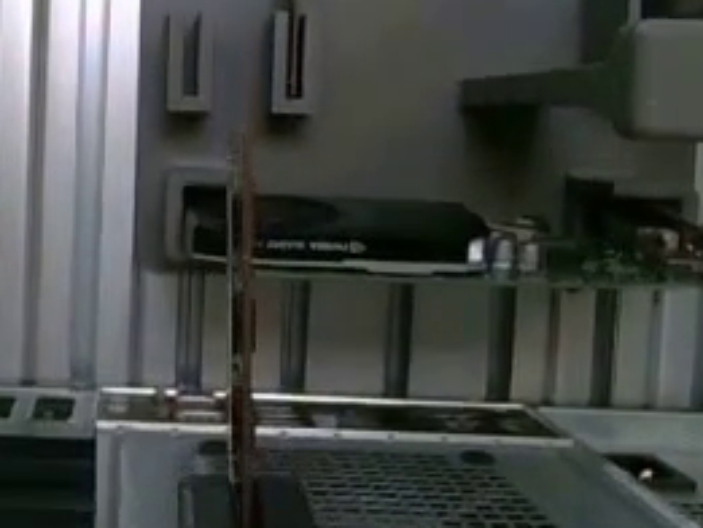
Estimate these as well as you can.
Please determine whether the spot at pixel (451, 238) is closer to the camera than the spot at pixel (478, 133). True or false?
true
i need the depth for the spot at pixel (254, 127)
38.3 centimetres
What is the distance between the camera and the spot at pixel (596, 510)?
31.1 centimetres
Pick the nearer of the spot at pixel (84, 171) and the spot at pixel (682, 391).
the spot at pixel (84, 171)
How far is it from the spot at pixel (682, 391) over to the spot at pixel (478, 133)?
12.9 centimetres
How long would a straight line from the spot at pixel (596, 510) to the spot at pixel (84, 171) be?
20.1 centimetres
In this picture, how far from the camera is the spot at pixel (343, 286)?
40.4 centimetres
